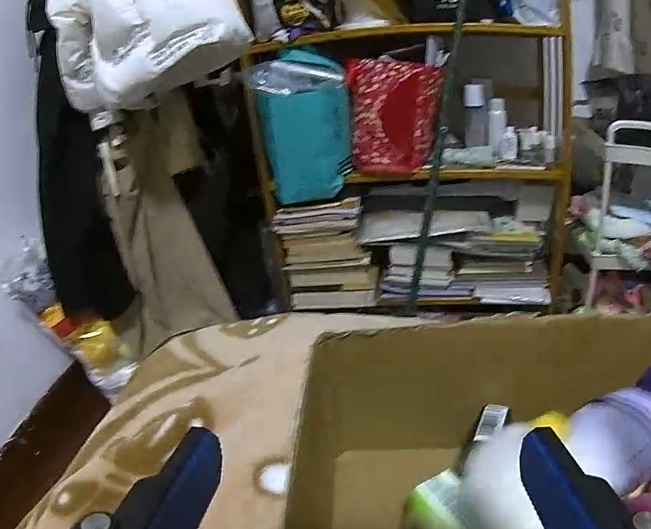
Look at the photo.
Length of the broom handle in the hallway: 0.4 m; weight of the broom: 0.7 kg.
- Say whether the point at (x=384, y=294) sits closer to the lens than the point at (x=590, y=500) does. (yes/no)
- no
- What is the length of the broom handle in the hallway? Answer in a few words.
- 0.4 m
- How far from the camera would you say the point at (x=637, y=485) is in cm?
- 15.1 cm
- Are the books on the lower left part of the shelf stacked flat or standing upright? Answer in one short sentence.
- The books are stacked flat in a pile.
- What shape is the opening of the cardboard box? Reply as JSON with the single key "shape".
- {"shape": "rectangular"}
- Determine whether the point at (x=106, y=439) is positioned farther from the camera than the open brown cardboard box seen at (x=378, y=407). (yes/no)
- yes
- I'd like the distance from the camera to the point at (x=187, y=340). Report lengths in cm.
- 48.9 cm
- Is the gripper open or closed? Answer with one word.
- Open
